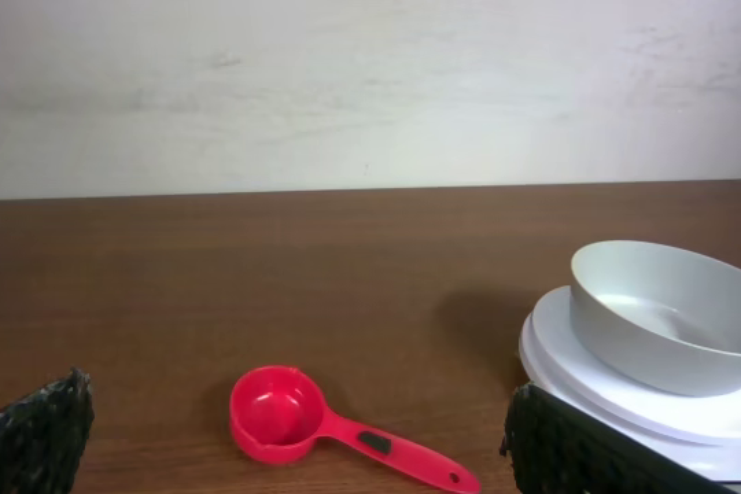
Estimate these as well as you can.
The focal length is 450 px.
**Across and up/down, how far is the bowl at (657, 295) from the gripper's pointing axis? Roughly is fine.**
Move 27 centimetres to the right and 11 centimetres down.

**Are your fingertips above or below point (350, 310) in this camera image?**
In the camera image, the fingertips are below point (350, 310).

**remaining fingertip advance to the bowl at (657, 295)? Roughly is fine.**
About 21 centimetres.

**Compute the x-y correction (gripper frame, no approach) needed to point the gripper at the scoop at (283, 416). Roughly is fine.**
Left 1 centimetre, down 16 centimetres.

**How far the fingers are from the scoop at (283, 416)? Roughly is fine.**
About 21 centimetres.

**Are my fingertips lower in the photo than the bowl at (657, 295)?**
Yes.

